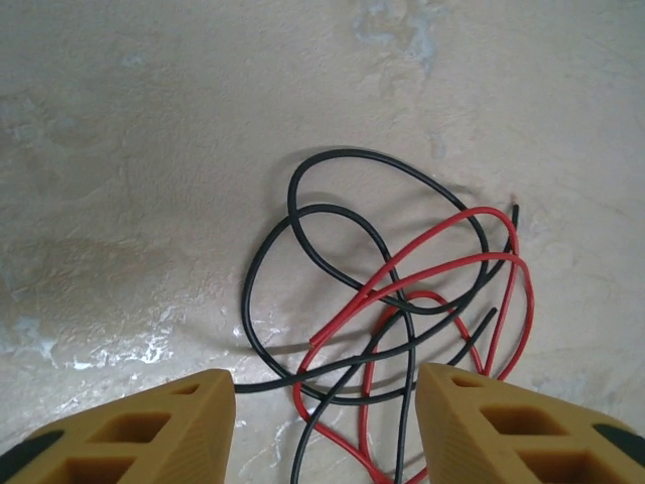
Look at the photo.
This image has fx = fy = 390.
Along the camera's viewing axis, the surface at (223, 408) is 3.4 inches out.
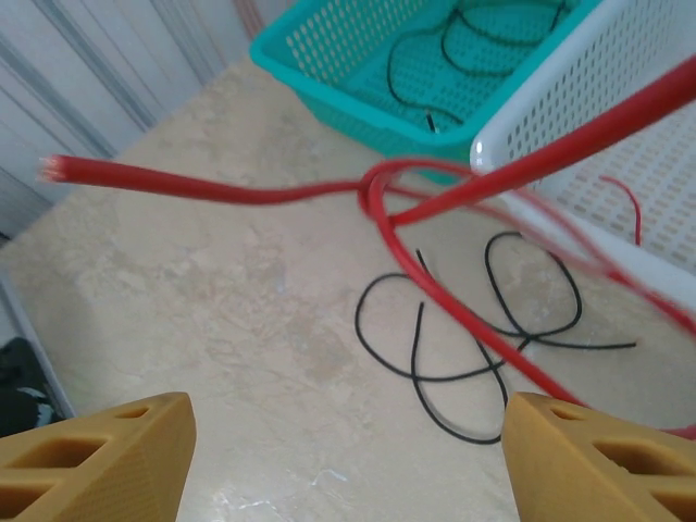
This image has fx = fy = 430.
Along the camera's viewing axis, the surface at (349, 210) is 17.0 inches out.
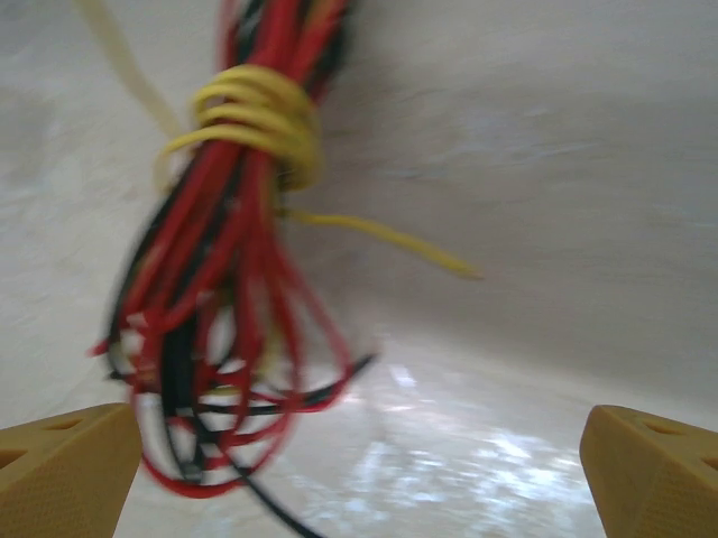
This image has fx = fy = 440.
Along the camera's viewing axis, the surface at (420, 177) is 5.8 inches out.
